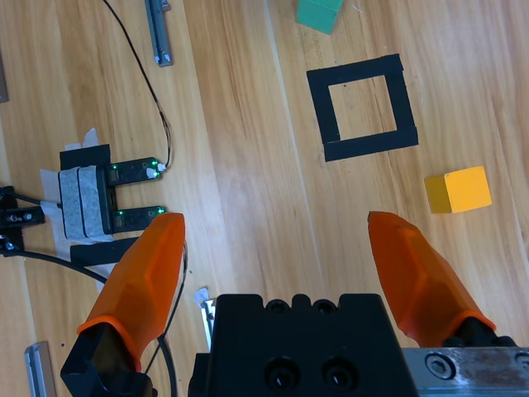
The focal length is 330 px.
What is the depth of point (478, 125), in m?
0.347
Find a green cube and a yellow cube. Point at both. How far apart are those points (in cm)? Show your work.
Green cube: pixel (316, 14), depth ≈ 32.9 cm
Yellow cube: pixel (461, 190), depth ≈ 30.8 cm
Gap across the image ≈ 22.6 cm
Depth gap = 32.9 - 30.8 = 2.1 cm
Total distance = √(gap across the image² + depth gap²) = √(22.6² + 2.1²) = 22.7 cm
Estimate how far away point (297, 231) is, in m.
0.348
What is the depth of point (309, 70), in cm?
35.3
